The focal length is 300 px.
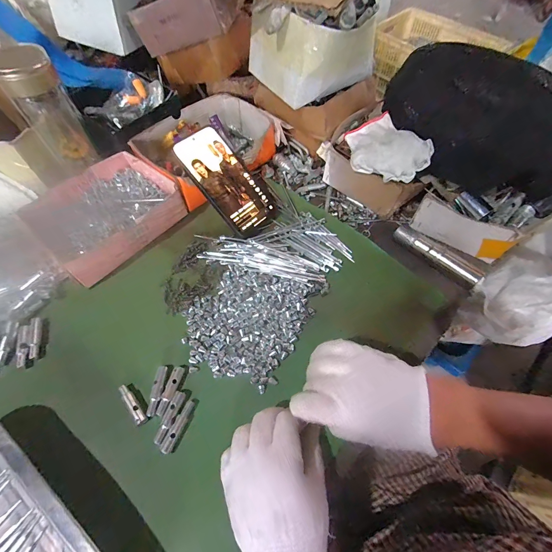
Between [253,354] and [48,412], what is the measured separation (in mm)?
223

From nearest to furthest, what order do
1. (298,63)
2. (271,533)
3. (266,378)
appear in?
(271,533)
(266,378)
(298,63)

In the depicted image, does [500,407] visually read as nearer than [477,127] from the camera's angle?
Yes

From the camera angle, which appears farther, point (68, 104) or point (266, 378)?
point (68, 104)

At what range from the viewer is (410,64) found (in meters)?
0.397

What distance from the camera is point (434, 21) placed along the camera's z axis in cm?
125.8

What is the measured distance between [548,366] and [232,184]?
853 millimetres

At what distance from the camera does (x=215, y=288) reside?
0.389 metres

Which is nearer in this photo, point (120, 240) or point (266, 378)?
point (266, 378)

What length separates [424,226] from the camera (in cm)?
43.0

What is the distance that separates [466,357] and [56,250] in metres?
0.921

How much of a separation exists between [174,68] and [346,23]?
1.015 ft

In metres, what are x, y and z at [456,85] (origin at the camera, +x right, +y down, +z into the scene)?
(0.229, -0.241, 0.378)

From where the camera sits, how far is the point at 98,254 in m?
0.380

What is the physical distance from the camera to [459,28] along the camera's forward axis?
4.075 feet

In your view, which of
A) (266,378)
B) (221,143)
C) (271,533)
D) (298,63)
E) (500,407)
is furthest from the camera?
(221,143)

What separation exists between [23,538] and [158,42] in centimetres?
59.9

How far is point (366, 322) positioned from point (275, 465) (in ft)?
0.657

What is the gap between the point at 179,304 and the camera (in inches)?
14.87

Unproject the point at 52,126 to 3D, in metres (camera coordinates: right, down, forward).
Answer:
(-0.295, -0.198, 0.395)

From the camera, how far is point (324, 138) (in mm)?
458

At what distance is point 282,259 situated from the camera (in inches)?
16.10

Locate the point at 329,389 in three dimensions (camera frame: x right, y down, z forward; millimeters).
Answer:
(45, 96, 252)
